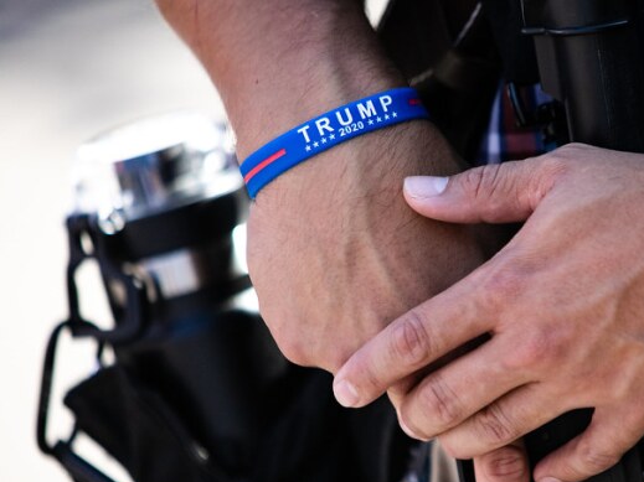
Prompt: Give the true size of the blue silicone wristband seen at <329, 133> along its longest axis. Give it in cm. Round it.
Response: I make the blue silicone wristband seen at <329, 133> about 7 cm.

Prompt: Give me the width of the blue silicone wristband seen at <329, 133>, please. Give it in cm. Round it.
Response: I'd put it at 1 cm.

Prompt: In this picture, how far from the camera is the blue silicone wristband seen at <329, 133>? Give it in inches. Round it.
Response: 27 in, roughly.

